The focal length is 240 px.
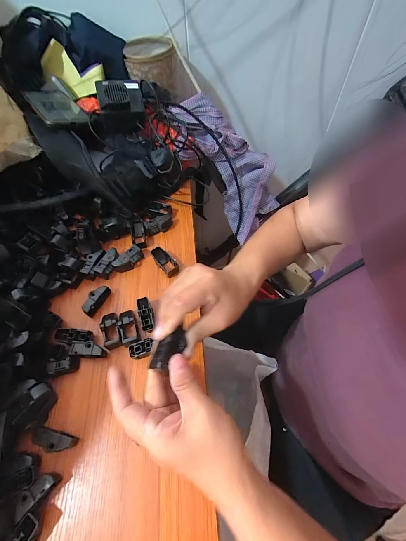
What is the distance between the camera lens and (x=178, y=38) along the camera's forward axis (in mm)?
498

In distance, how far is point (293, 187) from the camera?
0.740 metres

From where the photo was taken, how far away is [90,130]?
0.428 meters

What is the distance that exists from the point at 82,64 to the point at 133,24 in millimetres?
126

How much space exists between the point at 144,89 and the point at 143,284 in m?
0.373

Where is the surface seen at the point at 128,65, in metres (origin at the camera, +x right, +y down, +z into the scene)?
(-0.145, -0.399, 0.476)

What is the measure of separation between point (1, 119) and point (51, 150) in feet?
0.248

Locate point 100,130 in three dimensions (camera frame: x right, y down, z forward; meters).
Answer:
(-0.190, -0.260, 0.454)

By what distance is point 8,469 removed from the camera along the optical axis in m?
0.241

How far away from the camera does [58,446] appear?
0.256 metres

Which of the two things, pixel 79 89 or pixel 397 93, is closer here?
pixel 79 89

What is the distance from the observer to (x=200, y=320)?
0.238m

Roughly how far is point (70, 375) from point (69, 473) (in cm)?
9.9

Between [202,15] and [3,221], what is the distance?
528mm

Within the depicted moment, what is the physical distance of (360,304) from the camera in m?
0.227

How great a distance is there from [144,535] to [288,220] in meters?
0.400

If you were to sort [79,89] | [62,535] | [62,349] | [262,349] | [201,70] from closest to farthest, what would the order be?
[62,535]
[62,349]
[262,349]
[79,89]
[201,70]

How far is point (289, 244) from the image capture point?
33.7 centimetres

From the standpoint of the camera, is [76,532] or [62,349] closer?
[76,532]

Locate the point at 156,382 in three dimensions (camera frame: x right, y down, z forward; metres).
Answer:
(-0.041, 0.099, 0.216)

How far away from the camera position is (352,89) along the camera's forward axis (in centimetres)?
68.0

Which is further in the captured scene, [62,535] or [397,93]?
[397,93]

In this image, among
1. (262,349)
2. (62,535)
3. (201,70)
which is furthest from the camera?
(201,70)
